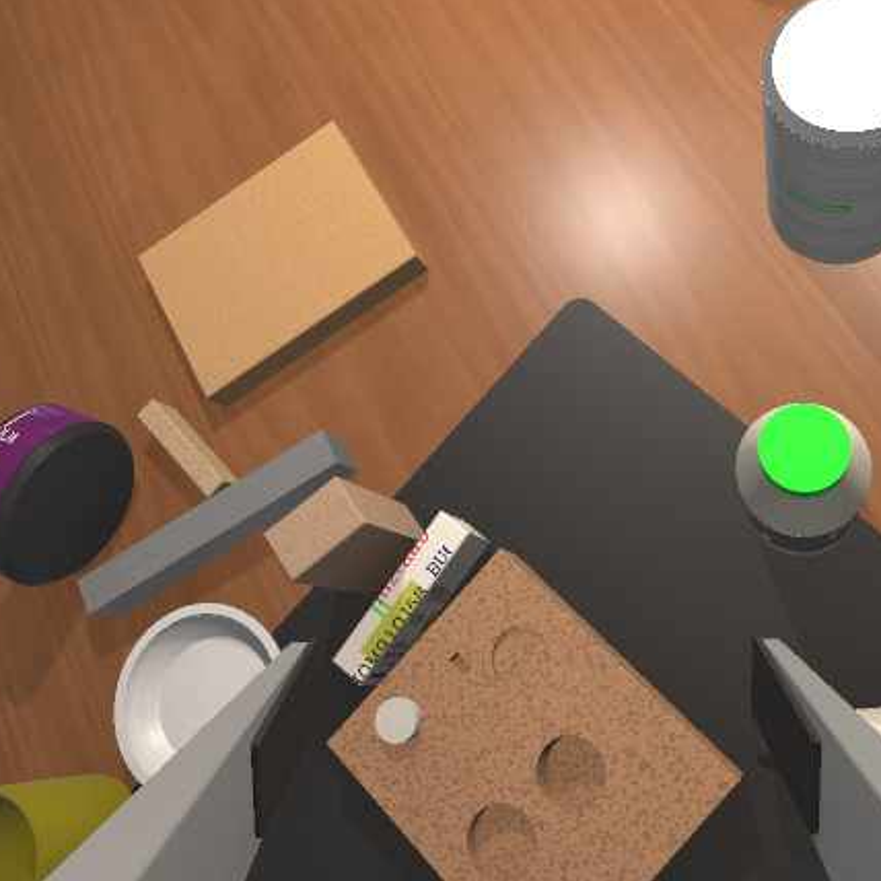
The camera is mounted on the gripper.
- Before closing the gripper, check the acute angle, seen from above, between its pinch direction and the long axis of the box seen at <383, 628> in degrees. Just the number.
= 53
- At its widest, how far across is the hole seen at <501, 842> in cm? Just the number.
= 3.0
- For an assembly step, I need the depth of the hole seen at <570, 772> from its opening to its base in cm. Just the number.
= 2.1
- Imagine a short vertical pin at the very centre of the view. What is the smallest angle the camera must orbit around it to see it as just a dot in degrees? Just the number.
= 23
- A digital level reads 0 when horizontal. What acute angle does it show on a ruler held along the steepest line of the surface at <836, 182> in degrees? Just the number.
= 90
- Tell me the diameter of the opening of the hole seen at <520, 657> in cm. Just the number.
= 2.6
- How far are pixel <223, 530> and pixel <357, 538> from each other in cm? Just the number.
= 10.6
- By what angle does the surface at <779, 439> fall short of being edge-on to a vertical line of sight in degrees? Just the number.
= 90
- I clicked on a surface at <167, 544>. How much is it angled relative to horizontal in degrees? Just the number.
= 0
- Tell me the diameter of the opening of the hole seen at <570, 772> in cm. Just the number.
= 2.9
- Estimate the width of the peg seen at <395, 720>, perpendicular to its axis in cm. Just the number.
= 1.9
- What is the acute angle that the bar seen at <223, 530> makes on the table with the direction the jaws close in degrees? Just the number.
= 28
